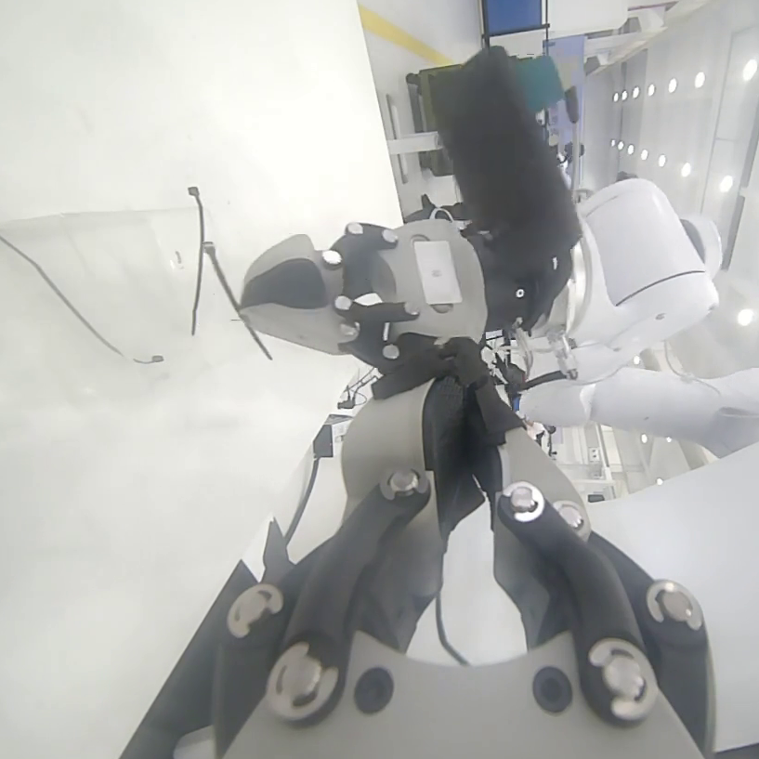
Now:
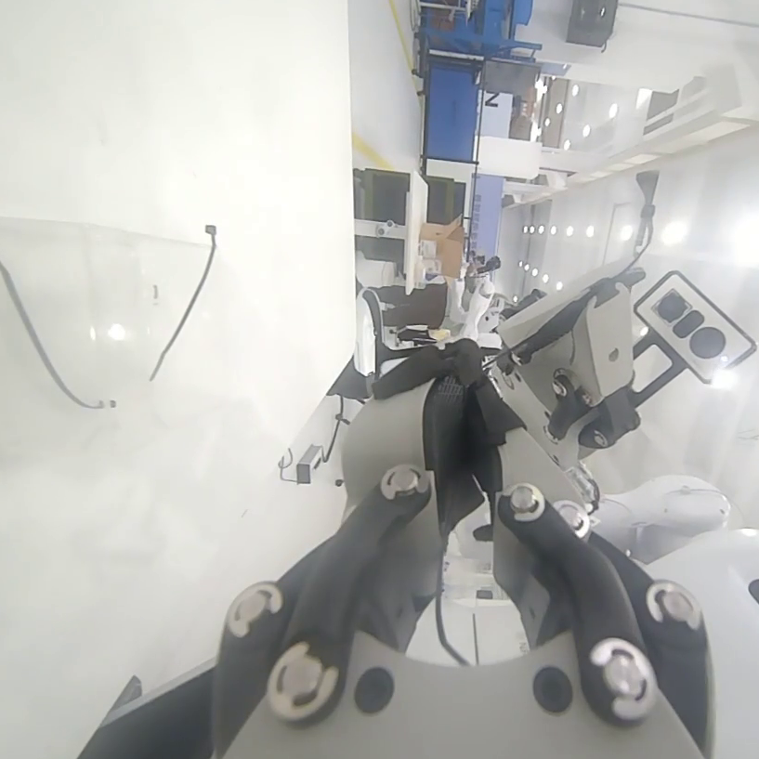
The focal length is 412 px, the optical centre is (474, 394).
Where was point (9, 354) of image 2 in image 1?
[63, 329]
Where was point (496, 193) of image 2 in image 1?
[576, 59]
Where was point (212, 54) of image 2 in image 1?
[172, 1]
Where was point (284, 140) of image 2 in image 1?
[280, 72]
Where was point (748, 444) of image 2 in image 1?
out of view
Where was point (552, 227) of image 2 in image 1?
[649, 86]
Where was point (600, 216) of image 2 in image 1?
[713, 55]
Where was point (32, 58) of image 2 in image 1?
out of view
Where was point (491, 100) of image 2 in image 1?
out of view
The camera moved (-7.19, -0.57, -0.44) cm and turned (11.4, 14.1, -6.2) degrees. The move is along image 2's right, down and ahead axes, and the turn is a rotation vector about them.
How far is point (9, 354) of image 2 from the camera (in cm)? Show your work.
Same point in image 1: (63, 329)
Lens distortion: small
With the camera's turn undone = (63, 329) rotated by (-11.4, -14.1, 6.2) degrees = (-183, 338)
Disparity in x = -183 − 9 = -192 px
Pixels from centre = -183 − 474 = -657 px
Depth = (focal length × move right − pixels from centre × move ahead) ÷ disparity = (412 × (-7.19) − (-657) × (-0.44)) ÷ (-192) = (-2962.28 − 289.08) ÷ (-192) = -3251.36 ÷ (-192) = 16.9 cm
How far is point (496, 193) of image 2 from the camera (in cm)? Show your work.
Same point in image 1: (576, 59)
Lens distortion: small
With the camera's turn undone = (576, 59) rotated by (-11.4, -14.1, 6.2) degrees = (493, 192)
Disparity in x = 493 − 496 = -3 px, too small to triangulate
Depth by eye ≈ 641.2 cm
